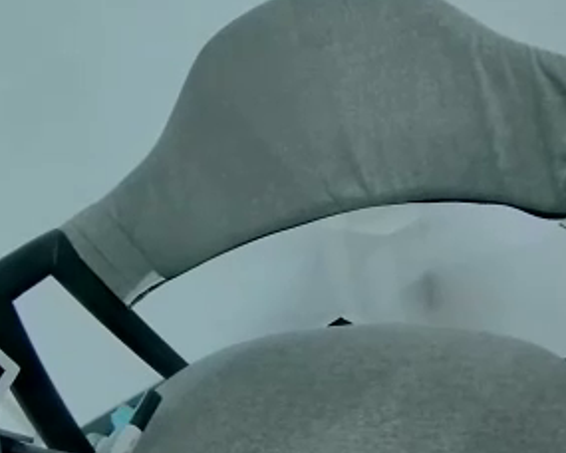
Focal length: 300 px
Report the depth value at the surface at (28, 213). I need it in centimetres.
50.3 centimetres
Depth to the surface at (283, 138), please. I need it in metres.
0.356 metres
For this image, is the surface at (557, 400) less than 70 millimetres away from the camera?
No
